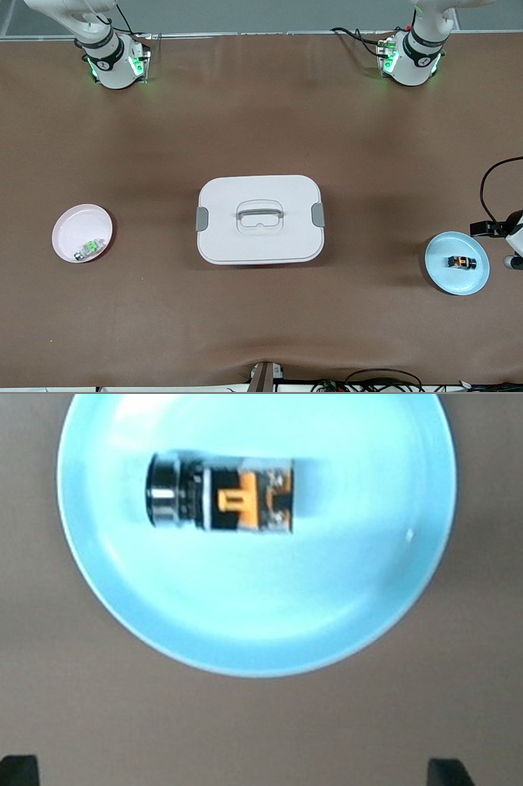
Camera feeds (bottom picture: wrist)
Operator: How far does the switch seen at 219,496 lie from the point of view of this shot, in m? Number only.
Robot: 0.288
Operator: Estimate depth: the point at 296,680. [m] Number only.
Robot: 0.355
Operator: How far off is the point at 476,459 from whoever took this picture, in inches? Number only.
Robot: 12.4
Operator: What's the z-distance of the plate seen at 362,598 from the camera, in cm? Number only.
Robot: 33.2
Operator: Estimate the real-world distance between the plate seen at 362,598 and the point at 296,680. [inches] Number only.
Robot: 2.3
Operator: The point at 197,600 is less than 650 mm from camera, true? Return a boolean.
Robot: True
